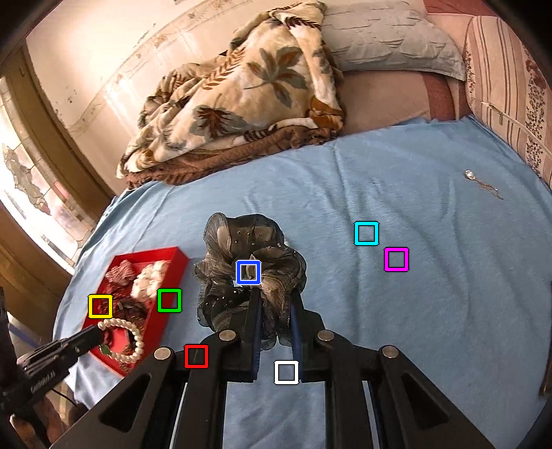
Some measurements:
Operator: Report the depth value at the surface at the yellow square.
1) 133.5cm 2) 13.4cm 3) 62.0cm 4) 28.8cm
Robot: 4
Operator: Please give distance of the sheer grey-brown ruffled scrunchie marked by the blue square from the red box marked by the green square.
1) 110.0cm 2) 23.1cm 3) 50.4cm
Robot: 2
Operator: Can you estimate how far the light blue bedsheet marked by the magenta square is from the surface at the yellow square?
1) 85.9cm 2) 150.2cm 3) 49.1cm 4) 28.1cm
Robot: 3
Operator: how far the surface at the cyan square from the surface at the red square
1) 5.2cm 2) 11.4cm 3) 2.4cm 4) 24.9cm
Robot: 4
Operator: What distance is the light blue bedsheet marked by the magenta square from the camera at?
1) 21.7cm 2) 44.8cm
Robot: 1
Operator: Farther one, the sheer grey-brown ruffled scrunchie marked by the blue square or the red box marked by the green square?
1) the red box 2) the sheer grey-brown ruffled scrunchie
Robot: 1
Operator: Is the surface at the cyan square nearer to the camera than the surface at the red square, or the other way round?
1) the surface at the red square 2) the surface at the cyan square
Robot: 1
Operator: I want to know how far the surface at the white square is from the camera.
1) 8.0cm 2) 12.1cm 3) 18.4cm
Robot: 3
